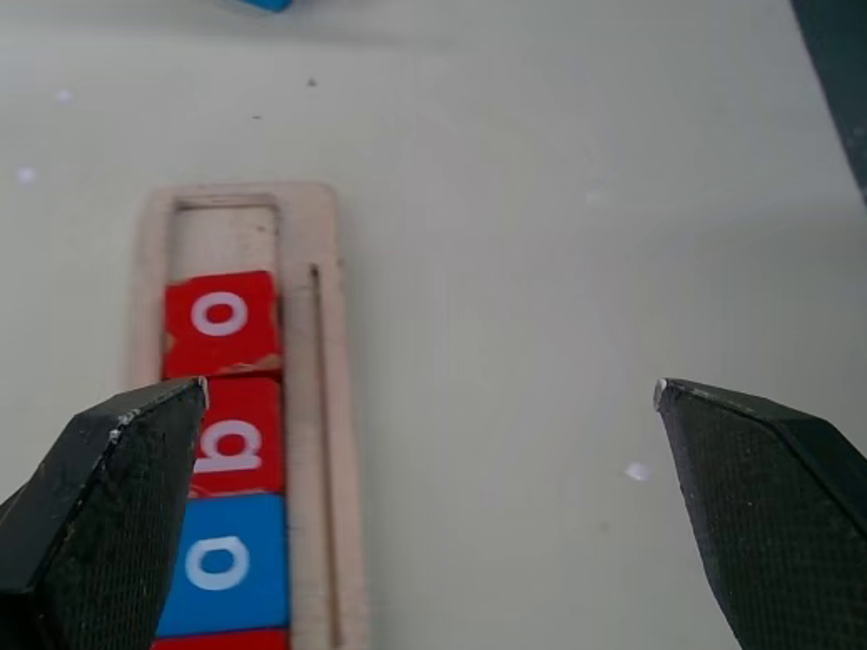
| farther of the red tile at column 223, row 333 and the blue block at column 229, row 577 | red tile |
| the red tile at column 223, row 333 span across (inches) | 1.2 |
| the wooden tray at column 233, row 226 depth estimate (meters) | 0.203 |
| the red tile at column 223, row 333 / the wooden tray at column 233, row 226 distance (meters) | 0.044 |
